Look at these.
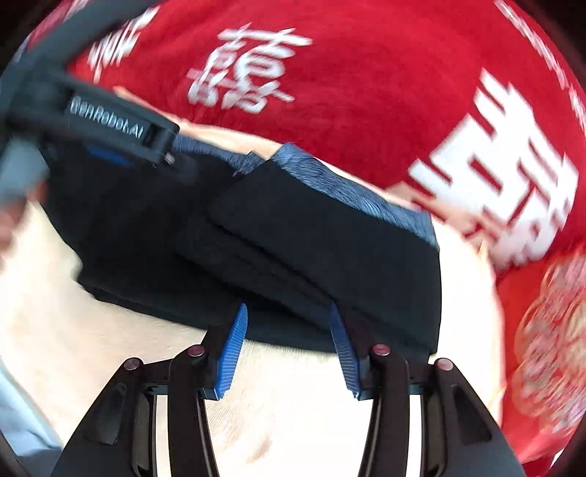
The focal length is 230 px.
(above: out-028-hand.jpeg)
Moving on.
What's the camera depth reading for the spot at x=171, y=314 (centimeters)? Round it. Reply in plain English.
It's about 14 centimetres away.
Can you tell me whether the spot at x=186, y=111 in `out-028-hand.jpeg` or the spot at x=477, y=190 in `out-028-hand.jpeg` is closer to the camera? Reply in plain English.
The spot at x=477, y=190 in `out-028-hand.jpeg`, it seems.
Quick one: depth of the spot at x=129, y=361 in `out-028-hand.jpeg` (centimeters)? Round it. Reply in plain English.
6 centimetres or so.
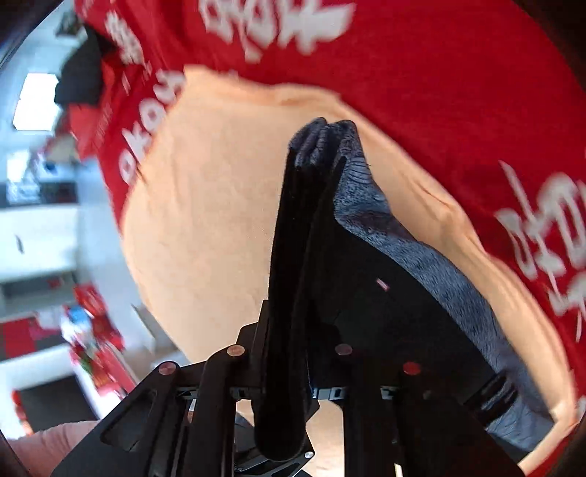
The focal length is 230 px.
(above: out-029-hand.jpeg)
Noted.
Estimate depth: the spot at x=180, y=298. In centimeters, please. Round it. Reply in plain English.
Estimated at 40 centimetres.
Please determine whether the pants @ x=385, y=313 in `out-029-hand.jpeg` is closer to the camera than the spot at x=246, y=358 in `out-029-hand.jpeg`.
No
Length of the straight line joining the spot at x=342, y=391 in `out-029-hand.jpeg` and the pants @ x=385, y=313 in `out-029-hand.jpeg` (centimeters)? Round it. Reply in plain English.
17 centimetres
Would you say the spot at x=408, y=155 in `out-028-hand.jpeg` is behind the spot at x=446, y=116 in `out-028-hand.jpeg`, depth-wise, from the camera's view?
Yes
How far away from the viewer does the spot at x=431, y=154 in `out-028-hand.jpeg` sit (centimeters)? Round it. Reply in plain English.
It's roughly 24 centimetres from the lens.
